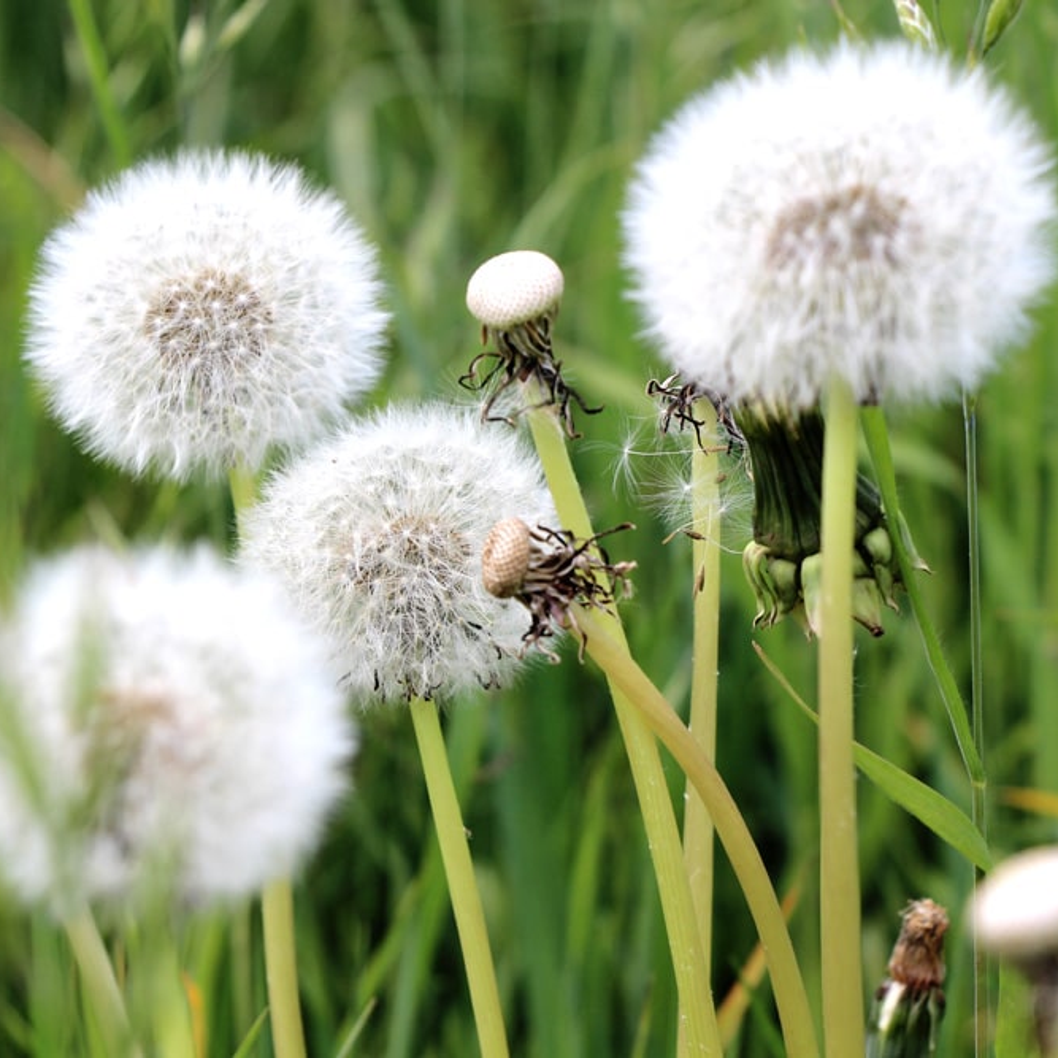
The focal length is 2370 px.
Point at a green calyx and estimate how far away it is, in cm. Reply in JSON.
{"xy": [801, 524], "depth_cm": 27.9}
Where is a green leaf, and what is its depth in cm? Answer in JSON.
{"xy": [904, 787], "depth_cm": 27.5}
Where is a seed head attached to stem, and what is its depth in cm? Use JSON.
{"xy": [519, 332], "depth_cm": 27.8}
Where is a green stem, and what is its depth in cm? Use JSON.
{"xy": [703, 662], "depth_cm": 28.0}
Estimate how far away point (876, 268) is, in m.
0.248
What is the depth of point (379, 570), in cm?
29.4
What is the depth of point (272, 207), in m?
0.323
